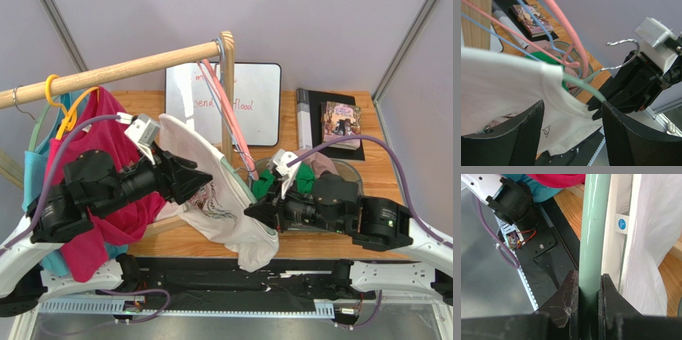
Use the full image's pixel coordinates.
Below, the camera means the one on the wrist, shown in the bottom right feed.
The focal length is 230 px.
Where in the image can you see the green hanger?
(597, 204)

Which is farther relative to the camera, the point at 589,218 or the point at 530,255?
the point at 530,255

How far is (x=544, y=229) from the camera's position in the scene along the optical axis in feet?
1.868

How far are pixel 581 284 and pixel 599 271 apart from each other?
1.1cm

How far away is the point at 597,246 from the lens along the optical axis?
101mm

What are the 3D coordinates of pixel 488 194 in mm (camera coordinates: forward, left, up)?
(448, 159, 121)

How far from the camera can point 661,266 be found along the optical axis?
17.88 inches

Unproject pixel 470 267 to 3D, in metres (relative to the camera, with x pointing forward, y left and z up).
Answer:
(0.619, 0.265, -0.028)

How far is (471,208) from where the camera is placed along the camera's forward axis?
69.1 cm

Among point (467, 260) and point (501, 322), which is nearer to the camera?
point (501, 322)

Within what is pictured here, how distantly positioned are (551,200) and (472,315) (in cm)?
35.1

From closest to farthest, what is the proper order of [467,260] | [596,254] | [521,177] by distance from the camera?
1. [596,254]
2. [521,177]
3. [467,260]

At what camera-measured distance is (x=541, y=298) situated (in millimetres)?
519

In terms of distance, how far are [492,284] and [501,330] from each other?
578 millimetres

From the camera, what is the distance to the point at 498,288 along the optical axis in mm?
569

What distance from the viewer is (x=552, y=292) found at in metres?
0.513

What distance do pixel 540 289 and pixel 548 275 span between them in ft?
0.123

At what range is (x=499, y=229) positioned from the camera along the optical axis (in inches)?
24.75
